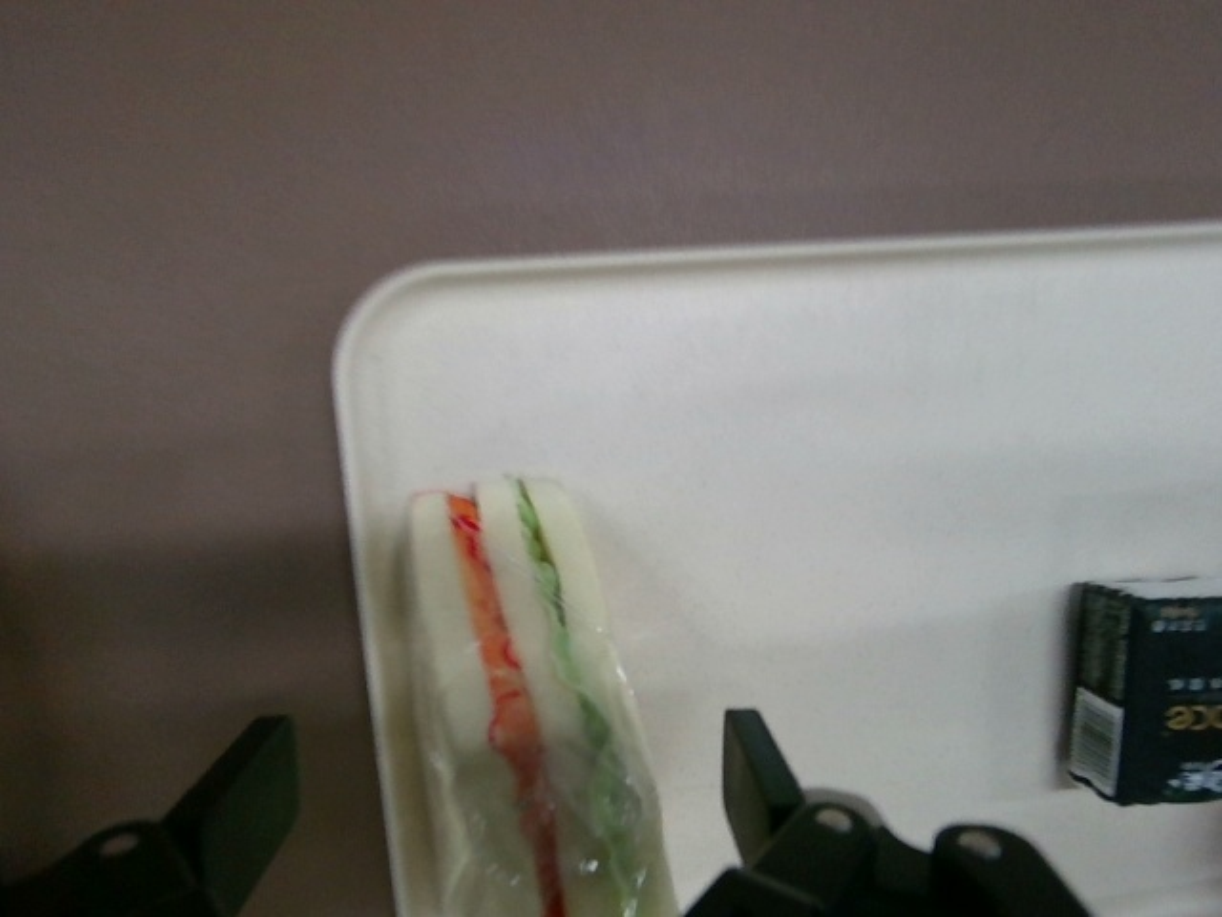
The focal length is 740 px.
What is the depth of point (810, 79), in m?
0.242
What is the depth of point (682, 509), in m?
0.247
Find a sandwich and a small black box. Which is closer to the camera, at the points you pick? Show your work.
Sandwich: pixel (526, 709), depth ≈ 18.1 cm
Small black box: pixel (1150, 690), depth ≈ 24.0 cm
Depths: 18.1 < 24.0
Closer to the camera: sandwich
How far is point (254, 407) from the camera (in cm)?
22.9
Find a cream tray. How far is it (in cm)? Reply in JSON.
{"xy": [860, 440], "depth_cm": 25.4}
